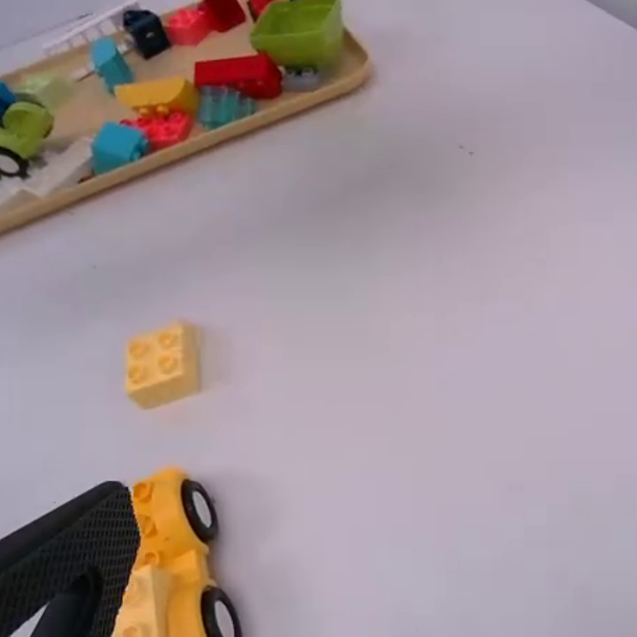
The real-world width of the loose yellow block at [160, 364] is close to 3.7cm.
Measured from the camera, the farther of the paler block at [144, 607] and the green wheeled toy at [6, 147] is the green wheeled toy.
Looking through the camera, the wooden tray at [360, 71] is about 43.7cm away.
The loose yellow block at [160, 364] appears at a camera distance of 27.9cm.
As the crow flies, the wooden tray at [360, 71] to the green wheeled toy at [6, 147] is 27.8cm.
